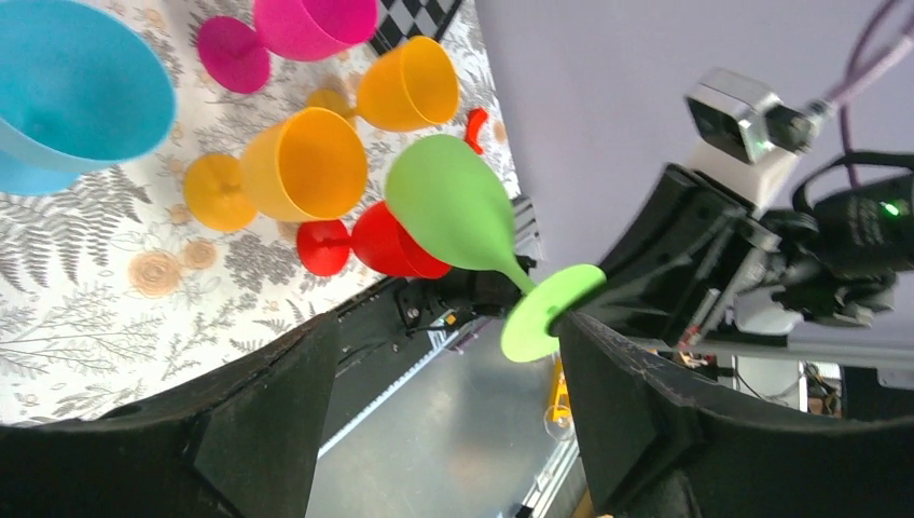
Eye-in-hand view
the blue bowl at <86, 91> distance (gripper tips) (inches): 11.8
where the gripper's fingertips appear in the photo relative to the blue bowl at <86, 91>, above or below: below
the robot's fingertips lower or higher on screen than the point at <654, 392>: higher
